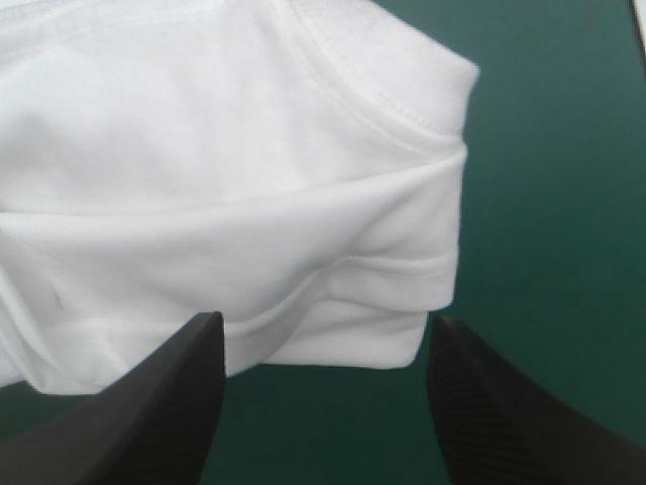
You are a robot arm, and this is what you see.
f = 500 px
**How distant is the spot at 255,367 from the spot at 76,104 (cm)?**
Roughly 12.3 centimeters in a straight line.

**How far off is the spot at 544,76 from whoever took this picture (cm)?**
Estimated at 18.0 centimeters.

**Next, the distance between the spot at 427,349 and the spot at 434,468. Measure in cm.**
~5.8 centimeters

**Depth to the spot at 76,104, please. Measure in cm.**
That's 17.8 centimeters.

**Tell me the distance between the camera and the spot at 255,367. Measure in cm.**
It's about 21.1 centimeters away.

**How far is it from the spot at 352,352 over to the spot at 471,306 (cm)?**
About 5.2 centimeters.

